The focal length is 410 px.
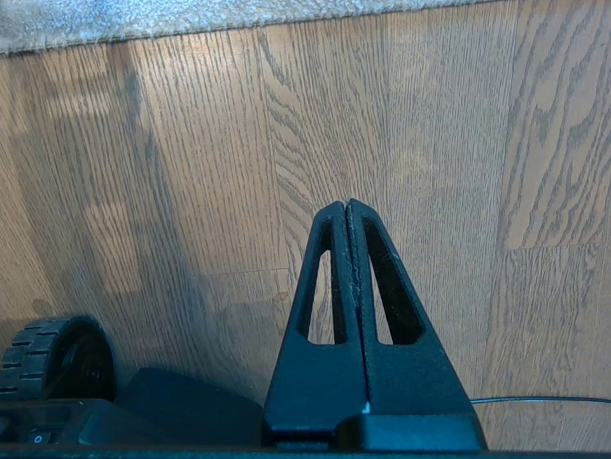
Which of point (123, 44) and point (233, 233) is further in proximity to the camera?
point (233, 233)

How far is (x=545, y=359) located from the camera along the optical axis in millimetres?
542

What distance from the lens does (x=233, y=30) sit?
40.2cm

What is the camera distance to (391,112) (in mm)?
427

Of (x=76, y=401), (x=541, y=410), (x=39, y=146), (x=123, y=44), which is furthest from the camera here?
(x=541, y=410)

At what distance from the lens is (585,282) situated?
49.9cm

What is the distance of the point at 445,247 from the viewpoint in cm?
48.2

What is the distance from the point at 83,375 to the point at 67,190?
220 millimetres

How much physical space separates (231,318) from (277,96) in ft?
0.93

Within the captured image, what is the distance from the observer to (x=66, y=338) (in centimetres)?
47.1

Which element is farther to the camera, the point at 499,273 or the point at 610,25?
the point at 499,273

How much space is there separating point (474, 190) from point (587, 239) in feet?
0.51

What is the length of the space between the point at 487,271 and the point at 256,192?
292 mm

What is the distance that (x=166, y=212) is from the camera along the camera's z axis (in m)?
0.48

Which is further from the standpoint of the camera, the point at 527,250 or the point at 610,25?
the point at 527,250

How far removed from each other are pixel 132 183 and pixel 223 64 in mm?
171

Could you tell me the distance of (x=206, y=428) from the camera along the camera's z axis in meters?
0.49

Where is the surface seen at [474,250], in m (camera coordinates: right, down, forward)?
(0.200, 0.026, 0.482)

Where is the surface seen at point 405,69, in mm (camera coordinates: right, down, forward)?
(100, -160, 409)

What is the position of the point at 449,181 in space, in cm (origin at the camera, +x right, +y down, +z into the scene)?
(15.9, -5.3, 45.2)

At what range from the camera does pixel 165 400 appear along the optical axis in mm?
496

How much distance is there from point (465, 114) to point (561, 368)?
0.38 m

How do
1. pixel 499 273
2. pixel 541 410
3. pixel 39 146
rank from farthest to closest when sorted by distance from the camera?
1. pixel 541 410
2. pixel 499 273
3. pixel 39 146
